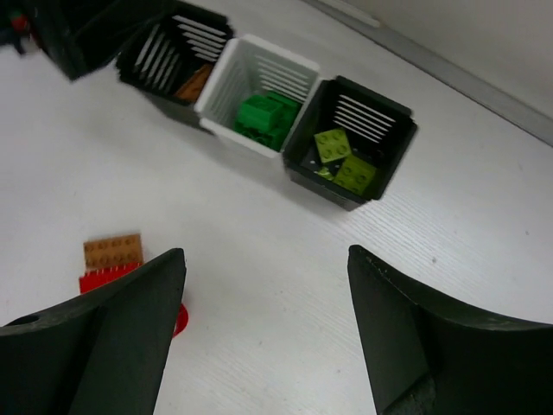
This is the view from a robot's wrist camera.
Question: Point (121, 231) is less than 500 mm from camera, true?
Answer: yes

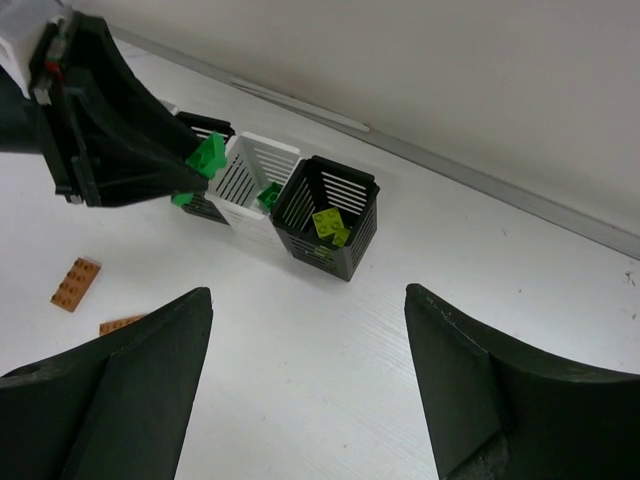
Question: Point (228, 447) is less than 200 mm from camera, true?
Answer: no

